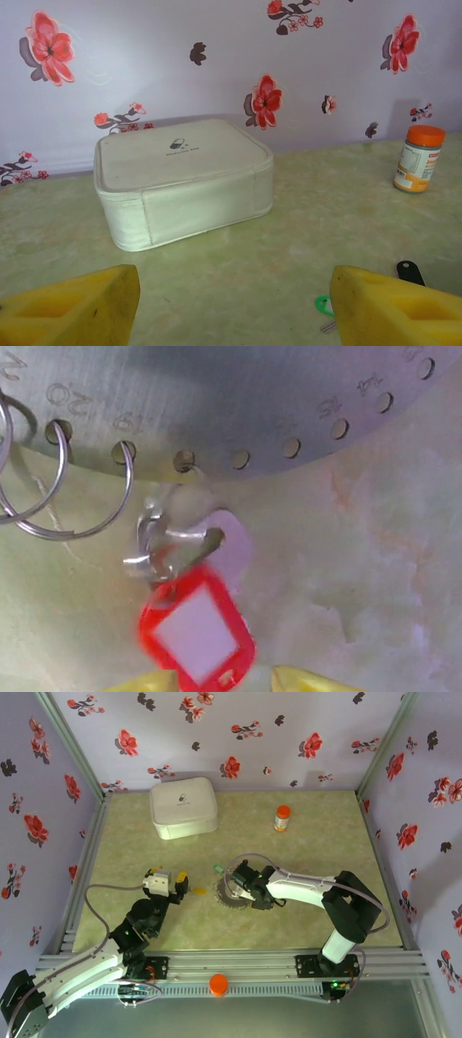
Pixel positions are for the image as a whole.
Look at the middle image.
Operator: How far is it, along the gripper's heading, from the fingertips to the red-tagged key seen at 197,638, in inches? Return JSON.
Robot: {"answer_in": 0.4}
